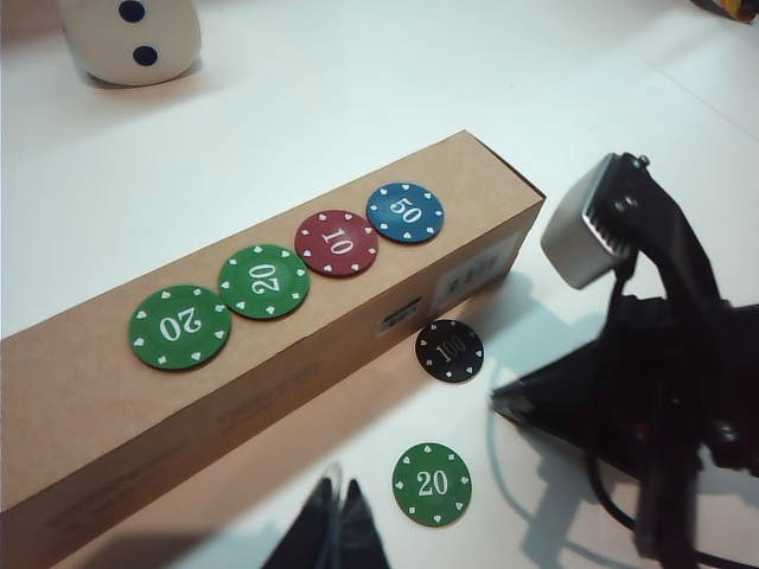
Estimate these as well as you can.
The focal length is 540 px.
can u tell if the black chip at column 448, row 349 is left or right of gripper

right

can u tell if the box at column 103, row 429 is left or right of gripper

left

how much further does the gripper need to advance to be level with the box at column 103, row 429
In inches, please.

3.1 in

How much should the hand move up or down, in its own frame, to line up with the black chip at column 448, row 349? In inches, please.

down: 3.9 in

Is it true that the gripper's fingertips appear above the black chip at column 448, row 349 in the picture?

no

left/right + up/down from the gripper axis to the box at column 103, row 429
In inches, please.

left: 3.7 in; down: 2.3 in

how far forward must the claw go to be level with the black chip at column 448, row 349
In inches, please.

7.3 in

